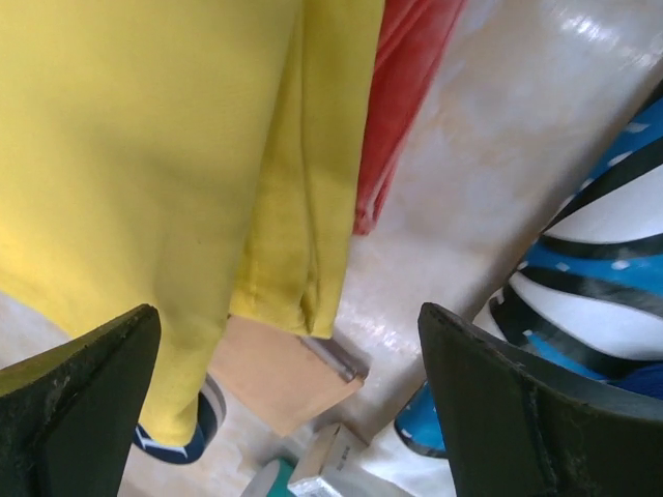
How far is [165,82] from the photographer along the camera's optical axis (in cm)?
12.0

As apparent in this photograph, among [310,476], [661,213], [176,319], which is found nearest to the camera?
[661,213]

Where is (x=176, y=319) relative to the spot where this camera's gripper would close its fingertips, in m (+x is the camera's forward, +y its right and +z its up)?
(0.013, -0.043, -0.005)

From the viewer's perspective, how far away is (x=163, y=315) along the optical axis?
0.163 meters

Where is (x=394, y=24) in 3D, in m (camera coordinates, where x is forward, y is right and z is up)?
(0.130, 0.018, 0.065)

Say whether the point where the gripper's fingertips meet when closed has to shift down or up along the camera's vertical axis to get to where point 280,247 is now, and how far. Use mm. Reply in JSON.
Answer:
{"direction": "up", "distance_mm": 22}

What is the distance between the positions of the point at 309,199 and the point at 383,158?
3.0 centimetres

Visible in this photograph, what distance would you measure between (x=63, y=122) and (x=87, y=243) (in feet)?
0.158

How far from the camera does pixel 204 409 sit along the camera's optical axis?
0.242 m

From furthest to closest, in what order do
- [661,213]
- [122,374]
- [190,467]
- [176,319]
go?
[190,467], [176,319], [661,213], [122,374]

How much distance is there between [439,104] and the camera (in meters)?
0.158

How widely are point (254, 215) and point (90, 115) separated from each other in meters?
0.059

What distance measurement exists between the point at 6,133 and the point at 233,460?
8.86 inches

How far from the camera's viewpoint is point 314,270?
0.157 m

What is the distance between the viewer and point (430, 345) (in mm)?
138

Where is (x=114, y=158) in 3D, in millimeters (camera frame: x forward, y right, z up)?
(139, -70, 29)

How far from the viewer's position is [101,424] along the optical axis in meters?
0.098

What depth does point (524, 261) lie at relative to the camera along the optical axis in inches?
6.33

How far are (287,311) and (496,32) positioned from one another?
0.378ft

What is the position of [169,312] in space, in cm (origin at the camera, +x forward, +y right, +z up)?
(16.1, -6.0, -2.4)

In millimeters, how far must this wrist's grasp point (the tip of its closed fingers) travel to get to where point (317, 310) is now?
18

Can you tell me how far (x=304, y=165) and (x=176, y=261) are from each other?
0.182ft

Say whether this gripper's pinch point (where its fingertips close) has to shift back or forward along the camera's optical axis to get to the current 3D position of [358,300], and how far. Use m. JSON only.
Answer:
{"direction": "forward", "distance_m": 0.054}

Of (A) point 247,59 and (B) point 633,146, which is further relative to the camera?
(B) point 633,146

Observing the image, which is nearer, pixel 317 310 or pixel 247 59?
pixel 247 59

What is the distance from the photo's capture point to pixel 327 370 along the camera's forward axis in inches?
8.28

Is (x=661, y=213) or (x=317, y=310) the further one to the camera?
(x=317, y=310)
